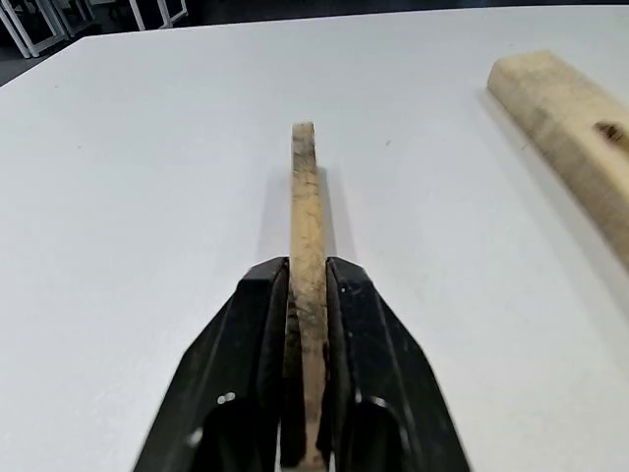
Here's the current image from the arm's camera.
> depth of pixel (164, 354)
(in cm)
About 10.2 cm from the camera.
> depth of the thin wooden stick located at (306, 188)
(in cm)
About 11.7 cm from the camera.
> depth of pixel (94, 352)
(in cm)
About 10.3 cm from the camera.
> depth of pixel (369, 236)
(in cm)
About 13.1 cm from the camera.
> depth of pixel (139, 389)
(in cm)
About 9.5 cm from the camera.
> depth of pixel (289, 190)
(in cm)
About 15.2 cm from the camera.
